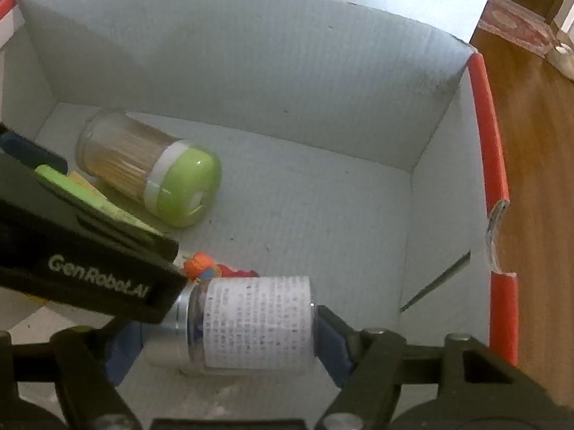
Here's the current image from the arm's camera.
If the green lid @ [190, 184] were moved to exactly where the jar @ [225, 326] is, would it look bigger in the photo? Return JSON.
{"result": "yes"}
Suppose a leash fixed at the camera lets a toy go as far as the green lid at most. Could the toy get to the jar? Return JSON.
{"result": "yes"}
